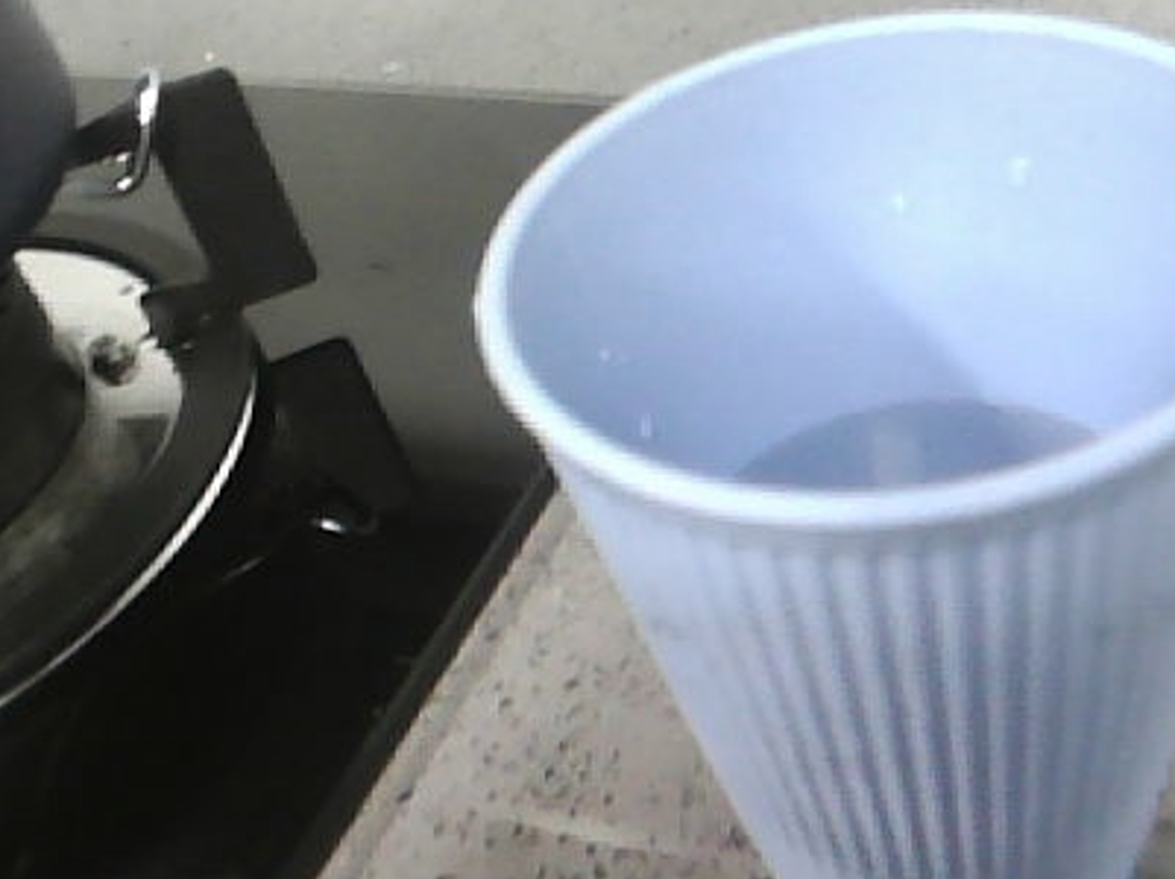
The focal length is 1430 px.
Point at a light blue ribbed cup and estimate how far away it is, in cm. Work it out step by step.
Location: (892, 329)
Edges: (736, 803), (984, 15)
Span in pixels = √((984 − 736)² + (803 − 15)²) = 826 px
Real span ≈ 9.7 cm
Depth = focal length × real span / span in pixels = 1430 × 9.7 / 826 = 16.8 cm
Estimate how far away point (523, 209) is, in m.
0.152
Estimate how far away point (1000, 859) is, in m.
0.166
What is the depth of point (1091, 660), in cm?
13.7
